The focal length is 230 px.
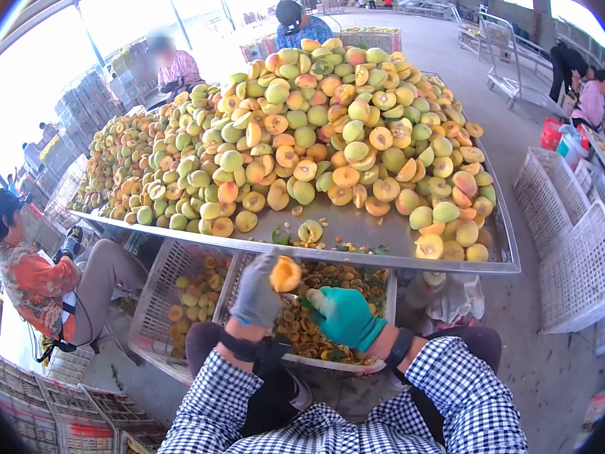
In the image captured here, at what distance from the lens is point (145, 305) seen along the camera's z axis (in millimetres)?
675

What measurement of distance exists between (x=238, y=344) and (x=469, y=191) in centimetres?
57.1

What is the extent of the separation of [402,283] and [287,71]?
689 millimetres

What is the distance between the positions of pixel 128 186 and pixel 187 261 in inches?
16.95

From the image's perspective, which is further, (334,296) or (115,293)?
(115,293)

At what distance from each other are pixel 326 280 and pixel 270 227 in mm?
266

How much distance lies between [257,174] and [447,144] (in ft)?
1.69

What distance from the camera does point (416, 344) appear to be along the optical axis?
27.9cm

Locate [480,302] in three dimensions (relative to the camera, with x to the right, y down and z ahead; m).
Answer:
(0.571, 0.246, 0.558)

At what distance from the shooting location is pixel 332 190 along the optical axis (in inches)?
22.04

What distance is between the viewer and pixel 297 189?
571 millimetres

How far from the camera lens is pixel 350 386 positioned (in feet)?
2.12

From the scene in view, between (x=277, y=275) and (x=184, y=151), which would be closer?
(x=277, y=275)

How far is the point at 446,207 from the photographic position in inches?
15.95

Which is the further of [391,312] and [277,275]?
[391,312]

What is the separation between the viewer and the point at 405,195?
497 millimetres

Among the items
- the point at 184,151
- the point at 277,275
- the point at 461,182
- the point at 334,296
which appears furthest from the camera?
the point at 184,151

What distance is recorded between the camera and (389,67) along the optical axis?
20.43 inches

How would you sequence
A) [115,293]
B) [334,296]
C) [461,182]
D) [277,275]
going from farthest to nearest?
[115,293]
[461,182]
[277,275]
[334,296]

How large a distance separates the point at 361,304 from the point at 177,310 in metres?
0.76

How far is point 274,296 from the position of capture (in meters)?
0.35

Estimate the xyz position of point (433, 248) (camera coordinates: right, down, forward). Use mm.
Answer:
(266, 44, 418)

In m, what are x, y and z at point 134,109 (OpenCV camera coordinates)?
(-1.573, -1.083, 1.542)
